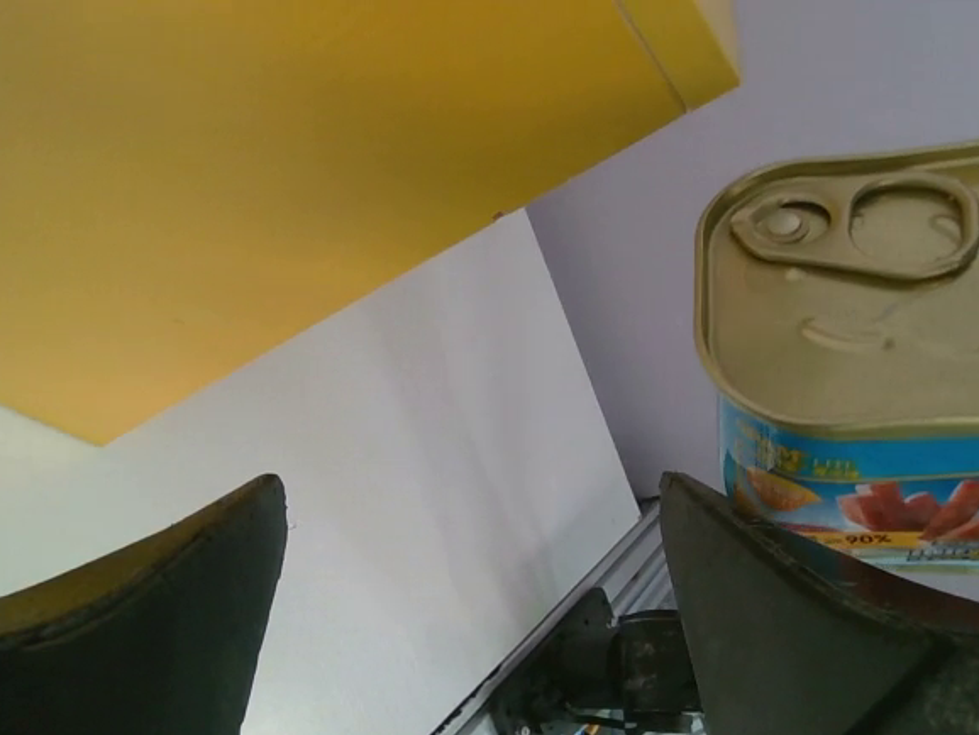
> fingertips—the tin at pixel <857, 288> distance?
8.6 centimeters.
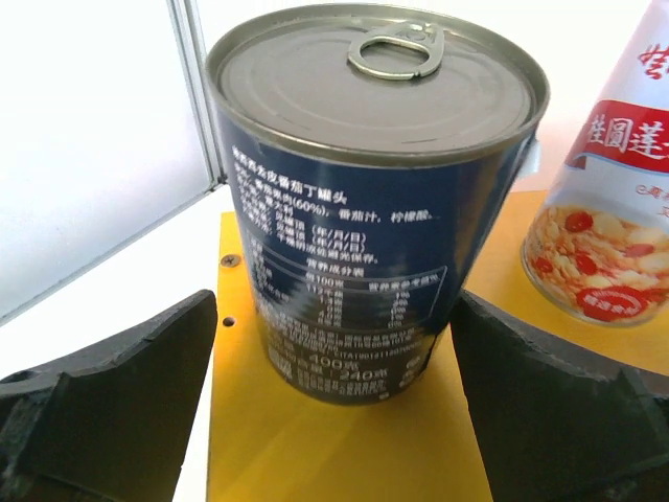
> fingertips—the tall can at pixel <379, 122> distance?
8.6 centimeters.
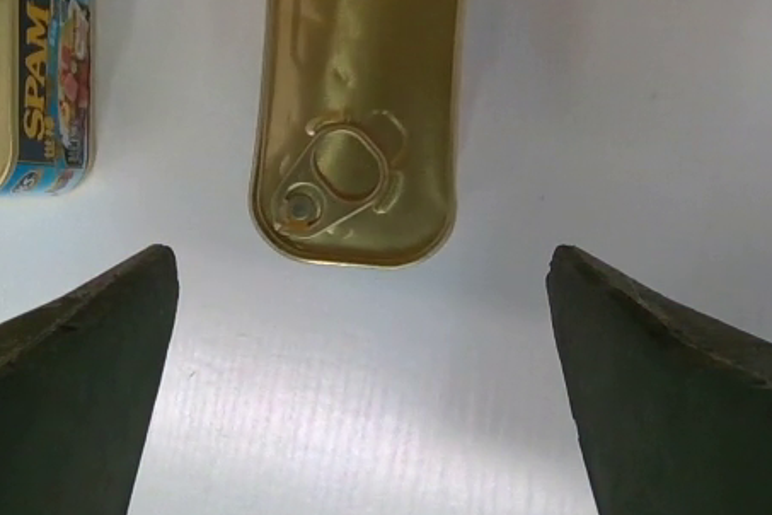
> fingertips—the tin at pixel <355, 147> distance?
3.9 centimeters.
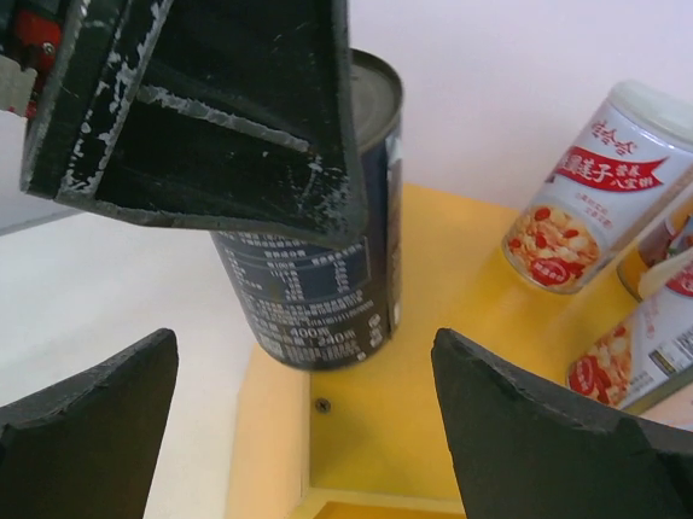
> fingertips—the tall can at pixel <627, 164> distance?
22.0 centimeters.
